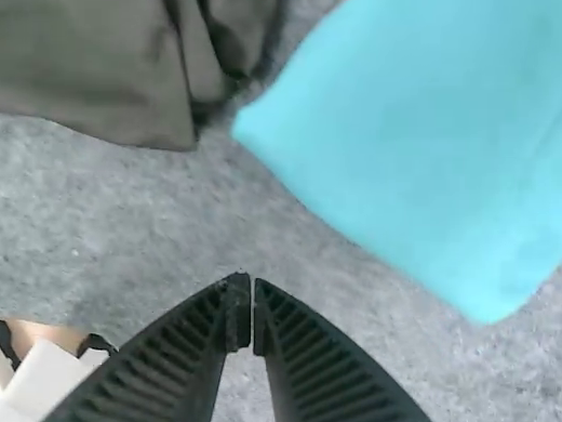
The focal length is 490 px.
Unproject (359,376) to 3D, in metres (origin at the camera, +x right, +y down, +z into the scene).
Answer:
(0.015, 0.032, 0.094)

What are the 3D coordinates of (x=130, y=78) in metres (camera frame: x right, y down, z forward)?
(-0.066, -0.058, 0.215)

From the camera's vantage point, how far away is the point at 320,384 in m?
0.093

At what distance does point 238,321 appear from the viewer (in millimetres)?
125

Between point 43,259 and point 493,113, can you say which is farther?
point 43,259

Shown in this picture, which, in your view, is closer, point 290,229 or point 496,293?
point 496,293

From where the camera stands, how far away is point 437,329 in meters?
0.273

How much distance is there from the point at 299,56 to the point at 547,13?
3.64 inches

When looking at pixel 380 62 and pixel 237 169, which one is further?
pixel 237 169

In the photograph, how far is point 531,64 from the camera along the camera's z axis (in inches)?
7.24

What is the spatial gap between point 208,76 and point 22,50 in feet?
0.256

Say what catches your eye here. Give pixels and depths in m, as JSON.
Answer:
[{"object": "teal shirt", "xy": [458, 133], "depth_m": 0.188}]

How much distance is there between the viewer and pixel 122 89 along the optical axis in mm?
216

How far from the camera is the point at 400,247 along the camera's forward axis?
200 mm

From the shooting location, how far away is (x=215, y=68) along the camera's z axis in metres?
0.217

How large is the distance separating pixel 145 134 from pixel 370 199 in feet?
0.350

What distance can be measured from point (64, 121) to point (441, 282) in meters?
0.180

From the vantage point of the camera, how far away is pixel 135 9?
0.677 feet
